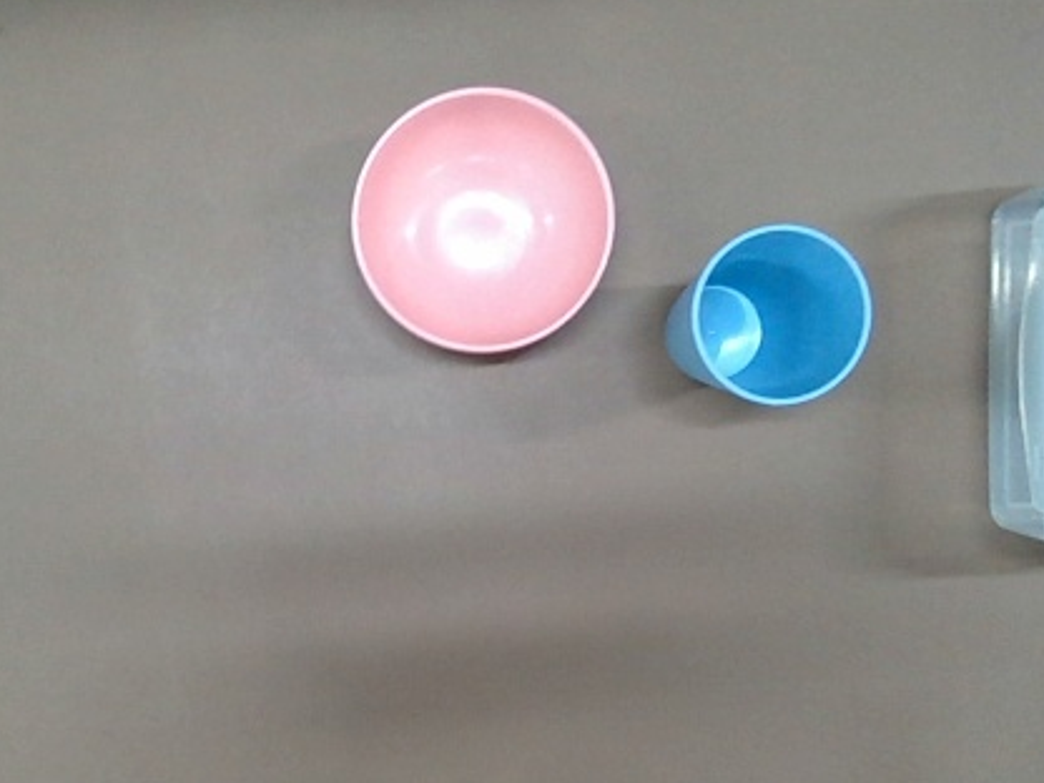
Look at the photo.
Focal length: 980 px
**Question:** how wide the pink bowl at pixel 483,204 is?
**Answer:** 136 millimetres.

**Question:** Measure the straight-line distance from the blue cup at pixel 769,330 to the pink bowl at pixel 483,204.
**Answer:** 174 millimetres.

